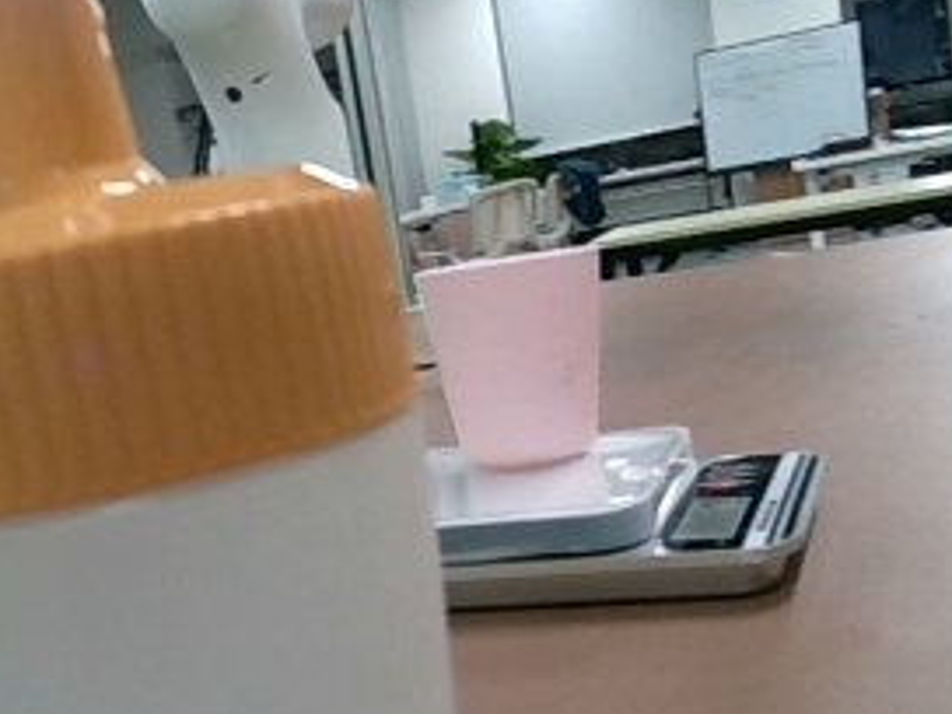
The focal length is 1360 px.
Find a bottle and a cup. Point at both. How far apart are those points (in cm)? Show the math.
Bottle: pixel (106, 435), depth: about 7.8 cm
Cup: pixel (512, 320), depth: about 54.3 cm
Gap across the image: about 11.8 cm
Depth gap = 54.3 - 7.8 = 46.5 cm
Straight-line distance = sqrt(gap across the image^2 + depth gap^2) = sqrt(11.8^2 + 46.5^2) = 48.0 cm
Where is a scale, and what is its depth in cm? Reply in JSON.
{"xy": [645, 519], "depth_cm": 48.7}
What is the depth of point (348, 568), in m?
0.091
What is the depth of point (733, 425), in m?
0.747
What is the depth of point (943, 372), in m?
0.781
